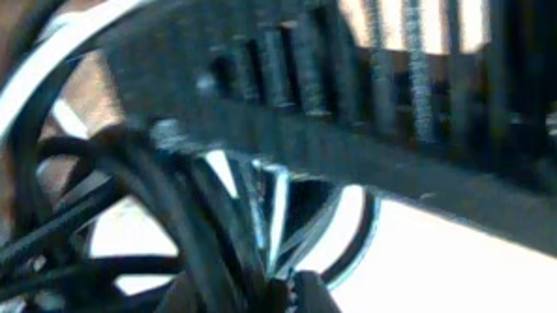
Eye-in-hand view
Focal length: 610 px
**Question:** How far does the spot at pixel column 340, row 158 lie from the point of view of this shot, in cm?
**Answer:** Roughly 8.2cm from the viewpoint.

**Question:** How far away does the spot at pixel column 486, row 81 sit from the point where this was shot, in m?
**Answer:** Estimated at 0.076m.

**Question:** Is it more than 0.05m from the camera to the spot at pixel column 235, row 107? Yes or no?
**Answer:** yes

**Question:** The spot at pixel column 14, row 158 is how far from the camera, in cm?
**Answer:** Close to 11.8cm.

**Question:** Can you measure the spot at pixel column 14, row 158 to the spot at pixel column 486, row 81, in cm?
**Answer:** It's about 8.9cm.

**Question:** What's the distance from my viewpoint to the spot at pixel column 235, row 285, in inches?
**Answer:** Around 3.5in.

